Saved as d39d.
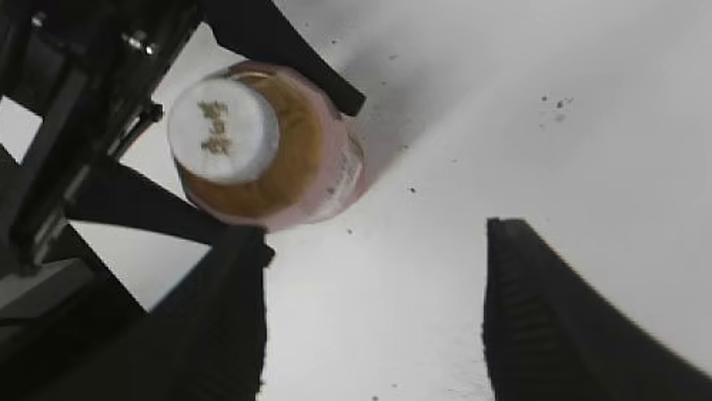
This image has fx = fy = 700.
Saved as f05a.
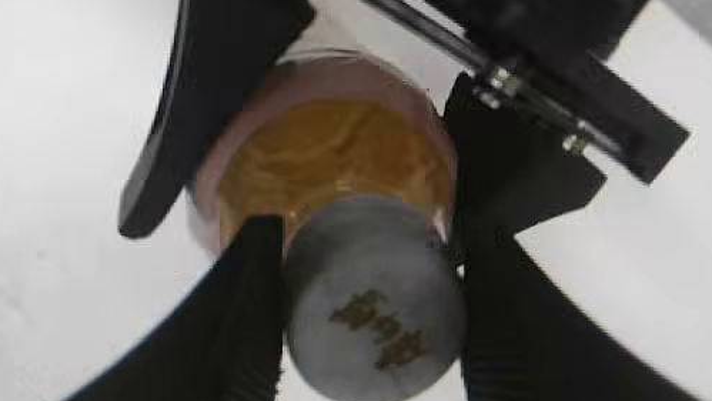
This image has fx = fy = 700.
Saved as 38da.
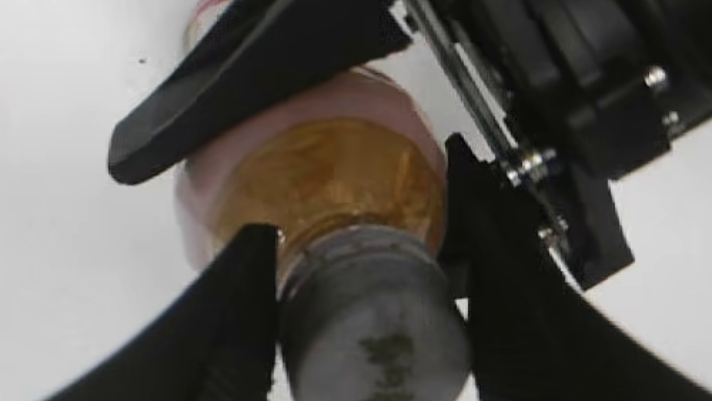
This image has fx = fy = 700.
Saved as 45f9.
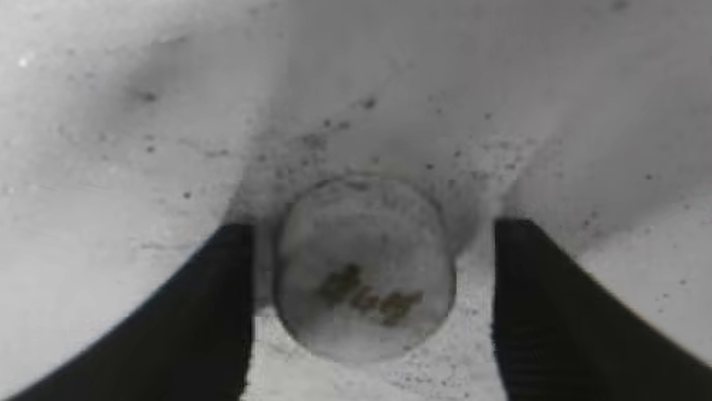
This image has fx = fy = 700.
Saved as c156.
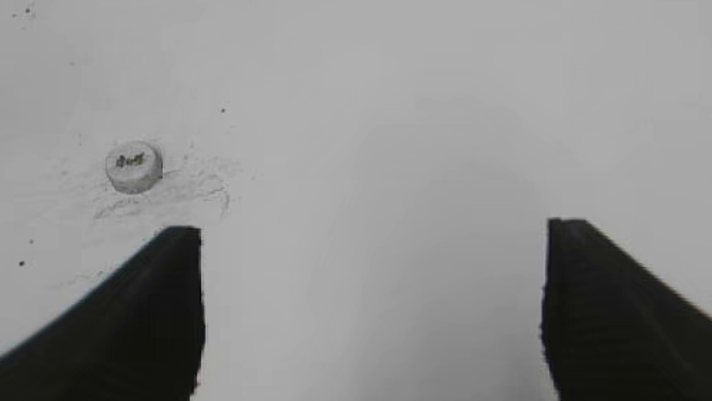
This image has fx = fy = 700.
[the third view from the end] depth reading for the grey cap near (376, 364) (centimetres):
10
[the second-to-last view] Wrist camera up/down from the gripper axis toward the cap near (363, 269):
up
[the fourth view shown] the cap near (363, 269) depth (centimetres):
10
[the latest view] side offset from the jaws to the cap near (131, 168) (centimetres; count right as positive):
-13
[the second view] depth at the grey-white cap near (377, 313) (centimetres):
10
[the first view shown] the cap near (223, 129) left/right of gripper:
left
